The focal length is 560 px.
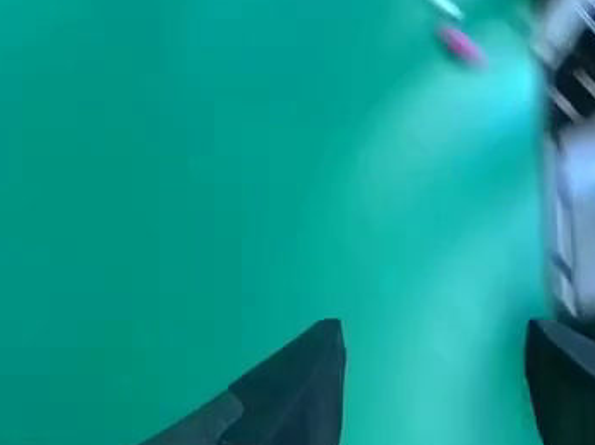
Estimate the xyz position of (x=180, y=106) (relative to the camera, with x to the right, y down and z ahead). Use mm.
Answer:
(-46, -47, 240)

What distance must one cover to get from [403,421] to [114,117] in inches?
7.43

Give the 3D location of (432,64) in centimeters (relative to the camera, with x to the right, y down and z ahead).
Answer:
(9.9, -11.6, 40.0)

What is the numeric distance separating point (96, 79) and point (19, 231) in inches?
2.62

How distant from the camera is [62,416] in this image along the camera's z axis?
0.17 m

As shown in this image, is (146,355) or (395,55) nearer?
(146,355)

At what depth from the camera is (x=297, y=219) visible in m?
0.26

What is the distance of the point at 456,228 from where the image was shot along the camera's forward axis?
357mm

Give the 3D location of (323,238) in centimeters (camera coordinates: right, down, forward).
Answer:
(1.3, 0.8, 27.2)

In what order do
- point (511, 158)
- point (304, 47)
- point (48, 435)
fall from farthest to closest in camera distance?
point (511, 158) > point (304, 47) > point (48, 435)

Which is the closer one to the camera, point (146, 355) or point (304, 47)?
point (146, 355)

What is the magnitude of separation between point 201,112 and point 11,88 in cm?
7.2

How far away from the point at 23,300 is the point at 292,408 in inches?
5.18

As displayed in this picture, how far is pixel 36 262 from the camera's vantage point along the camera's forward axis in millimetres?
182

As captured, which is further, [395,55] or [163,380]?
[395,55]

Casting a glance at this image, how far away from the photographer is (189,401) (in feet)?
0.65

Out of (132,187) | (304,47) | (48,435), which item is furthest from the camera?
(304,47)

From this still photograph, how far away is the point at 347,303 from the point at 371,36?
18.3 cm

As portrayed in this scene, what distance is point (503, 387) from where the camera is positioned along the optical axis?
0.34 metres

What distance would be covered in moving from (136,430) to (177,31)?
16.3 cm

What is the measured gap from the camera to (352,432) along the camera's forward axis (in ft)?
0.80

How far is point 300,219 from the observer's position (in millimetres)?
266

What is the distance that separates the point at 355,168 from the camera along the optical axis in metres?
0.30
